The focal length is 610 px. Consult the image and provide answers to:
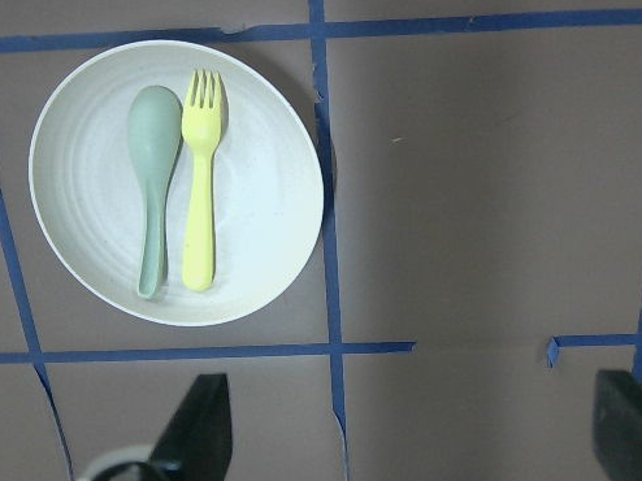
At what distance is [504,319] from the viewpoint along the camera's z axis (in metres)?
0.457

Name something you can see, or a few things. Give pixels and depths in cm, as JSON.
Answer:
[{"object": "plate", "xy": [267, 195], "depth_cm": 43.9}, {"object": "spoon", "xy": [151, 177], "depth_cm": 42.9}, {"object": "fork", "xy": [202, 189], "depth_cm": 43.1}]

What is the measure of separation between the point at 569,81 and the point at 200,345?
33.5 cm

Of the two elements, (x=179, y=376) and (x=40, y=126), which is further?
(x=179, y=376)

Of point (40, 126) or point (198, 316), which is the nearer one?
point (40, 126)

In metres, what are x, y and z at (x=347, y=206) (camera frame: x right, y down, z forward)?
(0.019, -0.025, 0.438)

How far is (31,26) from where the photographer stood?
41.4 centimetres

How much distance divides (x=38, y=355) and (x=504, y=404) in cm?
37.6

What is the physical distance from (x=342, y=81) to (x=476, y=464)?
1.092 ft

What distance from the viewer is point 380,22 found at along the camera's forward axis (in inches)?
15.48

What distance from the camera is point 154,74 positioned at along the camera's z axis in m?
0.418

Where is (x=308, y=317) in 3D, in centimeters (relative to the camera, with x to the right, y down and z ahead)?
(-0.9, 6.0, 47.1)

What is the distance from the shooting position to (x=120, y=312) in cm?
48.3

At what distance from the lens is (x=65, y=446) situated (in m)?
0.530

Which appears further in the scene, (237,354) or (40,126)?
(237,354)

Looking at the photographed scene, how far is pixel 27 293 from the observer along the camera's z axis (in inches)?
19.02

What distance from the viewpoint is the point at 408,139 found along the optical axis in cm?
41.8

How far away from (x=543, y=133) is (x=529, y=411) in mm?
227
